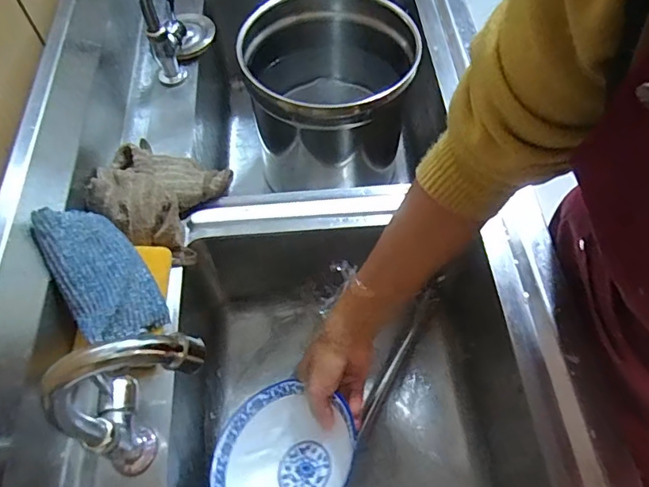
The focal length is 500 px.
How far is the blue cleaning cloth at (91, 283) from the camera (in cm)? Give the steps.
Edge pixels: (67, 210), (133, 337)
Real span ≈ 12.2 cm
Apparent span = √((133 - 67)² + (337 - 210)²) = 143 px
Depth = focal length · real span / apparent span = 500 · 12.2 / 143 = 42.7 cm
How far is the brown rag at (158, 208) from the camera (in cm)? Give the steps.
Edge pixels: (86, 204), (195, 256)
Real span ≈ 12.5 cm
Apparent span = √((195 - 86)² + (256 - 204)²) = 121 px
Depth = focal length · real span / apparent span = 500 · 12.5 / 121 = 51.7 cm
